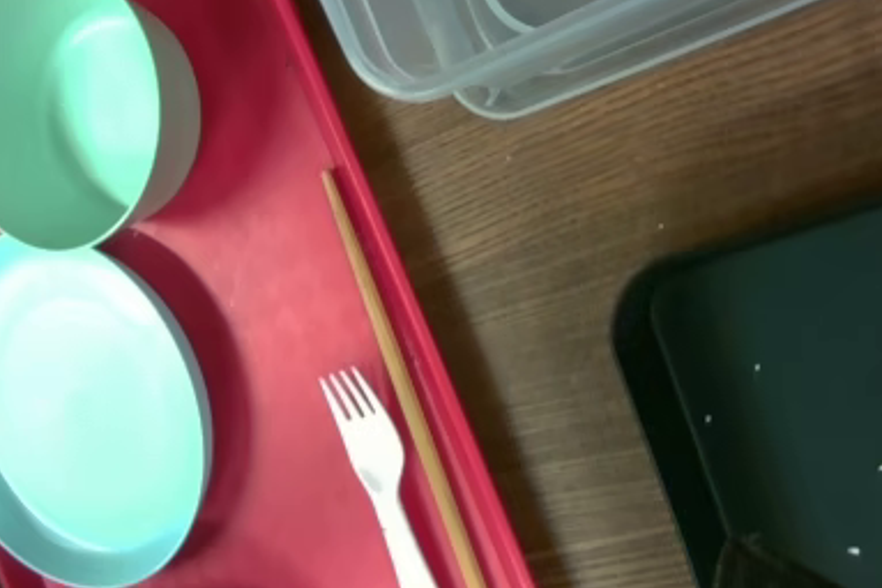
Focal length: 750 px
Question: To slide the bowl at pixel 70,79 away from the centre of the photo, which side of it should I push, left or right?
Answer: right

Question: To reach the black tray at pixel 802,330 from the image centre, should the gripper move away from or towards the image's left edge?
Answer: away from

